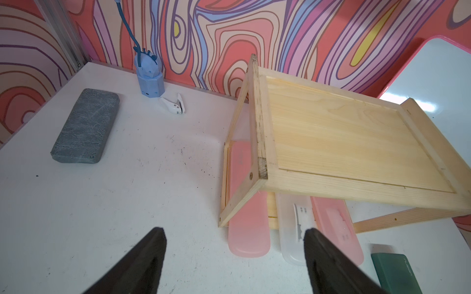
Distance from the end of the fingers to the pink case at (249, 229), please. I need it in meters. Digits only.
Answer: 0.223
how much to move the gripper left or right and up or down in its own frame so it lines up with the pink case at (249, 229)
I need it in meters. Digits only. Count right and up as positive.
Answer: [0.023, -0.174]
